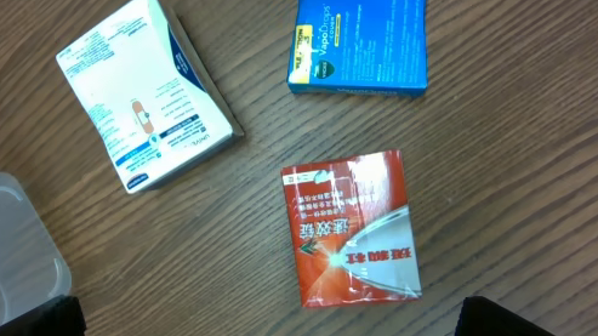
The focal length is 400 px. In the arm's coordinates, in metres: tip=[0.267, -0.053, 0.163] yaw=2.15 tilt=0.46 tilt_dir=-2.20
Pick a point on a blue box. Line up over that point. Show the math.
Blue box: pixel (358, 53)
Spot straight below the gripper: (306, 231)
Offset right in the picture ≈ 0.030 m
Offset up in the picture ≈ 0.106 m
Picture right, in the arm's axes = (cos(yaw), sin(yaw)) = (cos(2.15), sin(2.15)) = (-0.547, 0.837)
Picture up, in the arm's axes = (-sin(yaw), cos(yaw)) = (-0.837, -0.547)
Move = offset right * picture right + offset up * picture up = 0.030 * (-0.547, 0.837) + 0.106 * (-0.837, -0.547) = (-0.105, -0.033) m
New position = tip + move = (0.267, -0.053) + (-0.105, -0.033) = (0.162, -0.086) m
Length of the move = sqrt((-0.105)^2 + (-0.033)^2) = 0.110 m
Lined up before the move (within 0.02 m)? 0.110 >= 0.02, so no
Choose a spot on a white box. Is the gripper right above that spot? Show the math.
White box: pixel (137, 77)
Spot straight below the gripper: (306, 231)
Offset right in the picture ≈ -0.109 m
Offset up in the picture ≈ 0.096 m
Picture right, in the arm's axes = (cos(yaw), sin(yaw)) = (cos(2.15), sin(2.15)) = (-0.547, 0.837)
Picture up, in the arm's axes = (-sin(yaw), cos(yaw)) = (-0.837, -0.547)
Move = offset right * picture right + offset up * picture up = -0.109 * (-0.547, 0.837) + 0.096 * (-0.837, -0.547) = (-0.021, -0.144) m
New position = tip + move = (0.267, -0.053) + (-0.021, -0.144) = (0.246, -0.197) m
Length of the move = sqrt((-0.021)^2 + (-0.144)^2) = 0.146 m
Lined up (within 0.02 m)? 0.146 >= 0.02, so no
